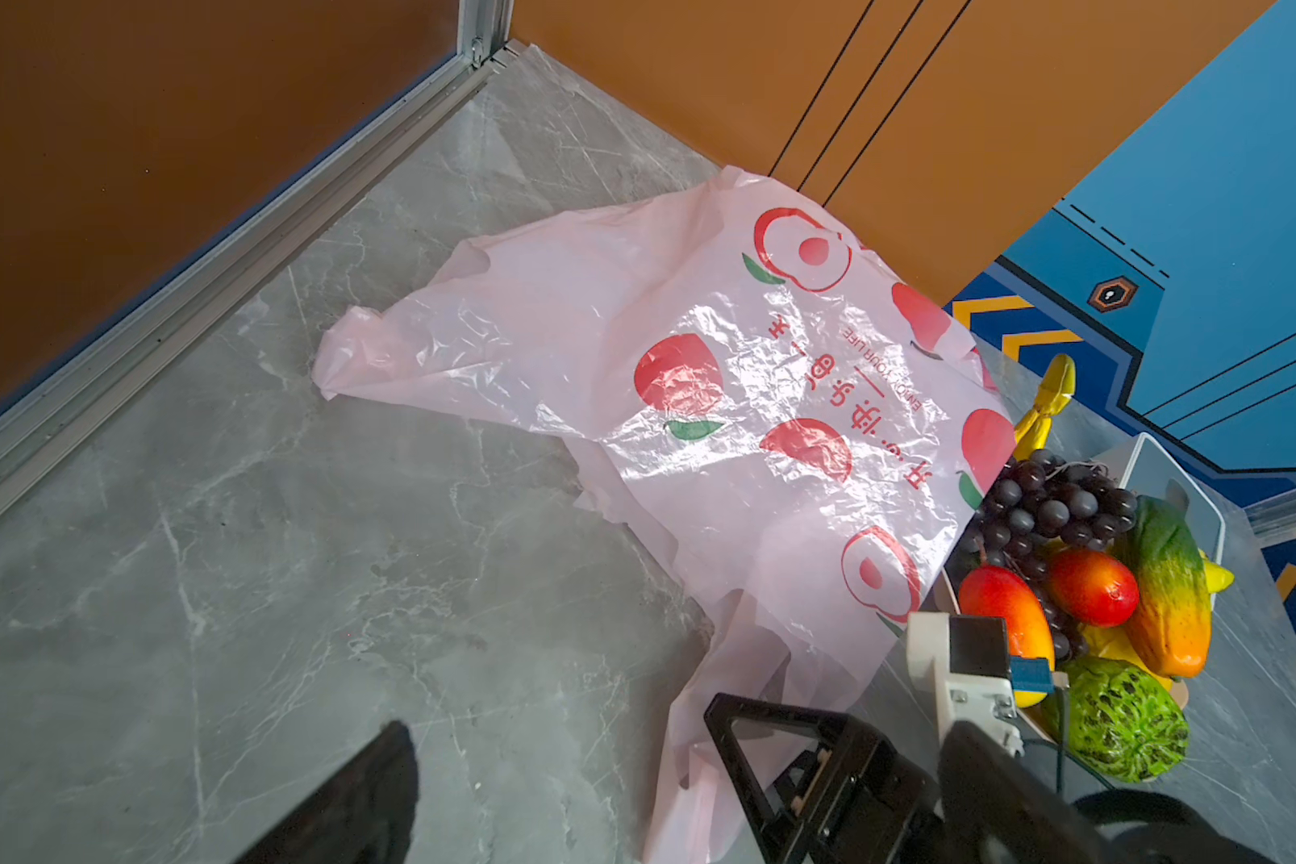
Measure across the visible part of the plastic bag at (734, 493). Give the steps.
True size ~ 33.7 cm
Edges: (548, 219), (865, 686)
Size in the image = sqrt((865 - 548)**2 + (686 - 219)**2) = 564 px
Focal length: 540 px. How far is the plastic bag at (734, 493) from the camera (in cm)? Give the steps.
Distance = focal length * true size / size in the image = 540 * 33.7 / 564 = 32.3 cm
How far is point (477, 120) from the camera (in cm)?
48.0
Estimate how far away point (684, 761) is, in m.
0.284
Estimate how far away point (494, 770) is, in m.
0.268
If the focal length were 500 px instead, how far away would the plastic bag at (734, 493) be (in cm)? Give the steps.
Distance = focal length * true size / size in the image = 500 * 33.7 / 564 = 29.9 cm
